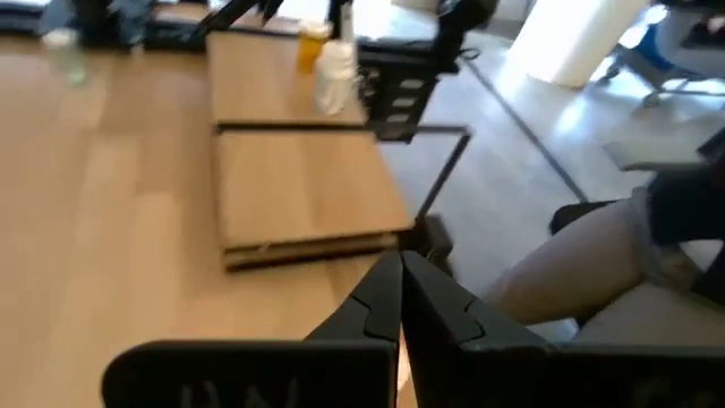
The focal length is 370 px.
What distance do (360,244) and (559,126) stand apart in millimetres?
2722

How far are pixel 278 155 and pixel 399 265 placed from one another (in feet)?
1.173

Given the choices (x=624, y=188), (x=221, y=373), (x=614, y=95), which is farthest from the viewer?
(x=614, y=95)

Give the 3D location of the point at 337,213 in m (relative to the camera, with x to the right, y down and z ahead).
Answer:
(-0.031, 0.006, 0.392)

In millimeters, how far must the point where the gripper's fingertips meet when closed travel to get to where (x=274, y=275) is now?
291

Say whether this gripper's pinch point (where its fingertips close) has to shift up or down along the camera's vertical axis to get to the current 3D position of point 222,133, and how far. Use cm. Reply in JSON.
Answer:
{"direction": "up", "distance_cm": 10.6}

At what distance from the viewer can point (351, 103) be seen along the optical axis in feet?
1.764

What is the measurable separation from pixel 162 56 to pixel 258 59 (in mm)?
160

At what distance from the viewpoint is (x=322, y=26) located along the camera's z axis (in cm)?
53.5

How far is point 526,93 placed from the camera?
9.576 ft

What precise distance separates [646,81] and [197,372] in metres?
4.413

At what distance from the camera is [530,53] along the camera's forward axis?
10.794 feet

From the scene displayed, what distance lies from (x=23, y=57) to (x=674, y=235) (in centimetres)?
89.3

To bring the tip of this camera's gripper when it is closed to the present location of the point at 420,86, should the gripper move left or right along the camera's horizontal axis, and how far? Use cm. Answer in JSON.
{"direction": "right", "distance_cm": 10.6}

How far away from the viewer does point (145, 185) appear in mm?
409

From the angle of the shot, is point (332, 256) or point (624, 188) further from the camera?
point (624, 188)

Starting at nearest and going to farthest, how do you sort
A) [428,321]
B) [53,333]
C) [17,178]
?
[428,321] → [53,333] → [17,178]

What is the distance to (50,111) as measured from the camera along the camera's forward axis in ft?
1.449

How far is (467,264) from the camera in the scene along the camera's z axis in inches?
60.65

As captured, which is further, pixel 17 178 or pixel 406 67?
pixel 406 67

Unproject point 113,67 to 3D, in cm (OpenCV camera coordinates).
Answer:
(-36.5, -20.3, 52.5)

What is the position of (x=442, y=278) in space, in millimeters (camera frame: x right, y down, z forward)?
(18, 17, 86)

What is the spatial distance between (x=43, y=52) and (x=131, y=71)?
0.373 feet

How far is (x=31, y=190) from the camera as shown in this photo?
36.8cm

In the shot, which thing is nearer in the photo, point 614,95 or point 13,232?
point 13,232

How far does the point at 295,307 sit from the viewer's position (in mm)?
361

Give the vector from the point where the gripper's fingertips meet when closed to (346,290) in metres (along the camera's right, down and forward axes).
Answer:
(-0.031, 0.068, 0.278)
